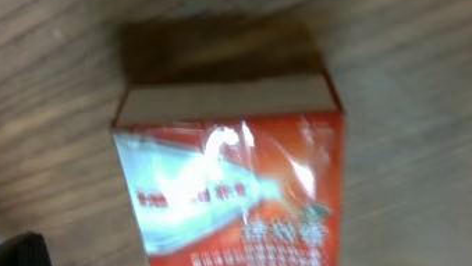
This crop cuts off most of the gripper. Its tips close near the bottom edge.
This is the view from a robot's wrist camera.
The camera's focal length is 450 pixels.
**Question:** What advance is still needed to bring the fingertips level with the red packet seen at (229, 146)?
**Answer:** Still 1.8 inches.

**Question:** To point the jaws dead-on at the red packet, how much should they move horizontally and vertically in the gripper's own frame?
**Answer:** 0.3 inches left and 0.0 inches up, then it's aligned.

